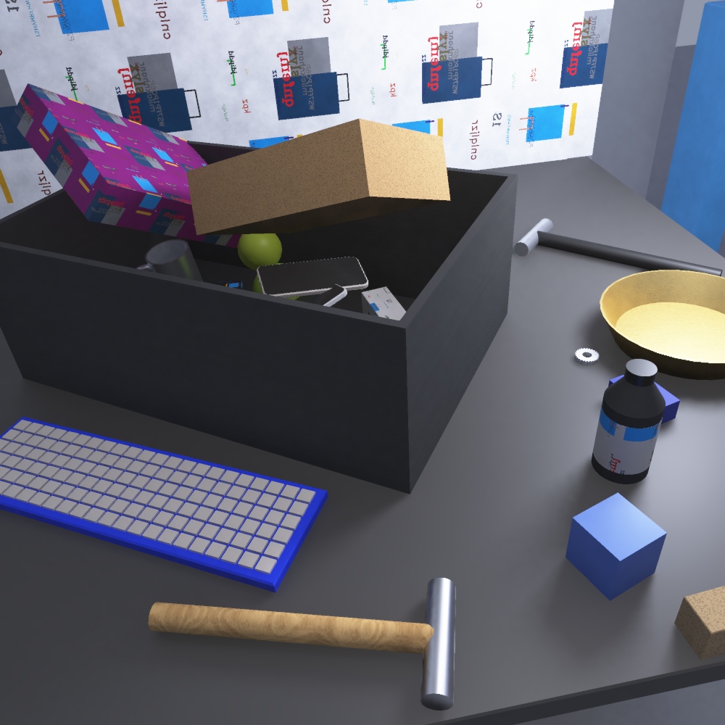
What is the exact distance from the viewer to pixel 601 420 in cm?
72.8

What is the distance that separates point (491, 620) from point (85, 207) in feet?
2.137

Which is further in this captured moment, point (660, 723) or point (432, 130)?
point (432, 130)

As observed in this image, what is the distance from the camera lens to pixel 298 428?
76.9cm

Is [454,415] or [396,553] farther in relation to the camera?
[454,415]

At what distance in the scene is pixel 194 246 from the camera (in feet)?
4.031

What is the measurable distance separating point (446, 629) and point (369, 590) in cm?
9.4

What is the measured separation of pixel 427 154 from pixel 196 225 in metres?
0.307

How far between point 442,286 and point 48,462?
1.667 feet

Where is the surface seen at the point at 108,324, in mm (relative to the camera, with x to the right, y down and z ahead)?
(-306, -46, 814)

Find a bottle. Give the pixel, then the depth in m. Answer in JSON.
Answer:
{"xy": [628, 425], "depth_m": 0.696}

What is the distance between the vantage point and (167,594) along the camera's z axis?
663 millimetres

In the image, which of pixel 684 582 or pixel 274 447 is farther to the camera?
pixel 274 447

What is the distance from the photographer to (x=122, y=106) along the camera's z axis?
52.10 inches

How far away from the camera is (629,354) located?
0.921m

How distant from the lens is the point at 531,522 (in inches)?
27.90

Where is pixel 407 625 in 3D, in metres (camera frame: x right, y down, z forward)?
(0.040, 0.231, 0.594)

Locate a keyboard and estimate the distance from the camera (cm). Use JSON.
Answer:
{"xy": [157, 501], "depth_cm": 74.2}

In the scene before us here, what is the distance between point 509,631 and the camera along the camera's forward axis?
610 mm
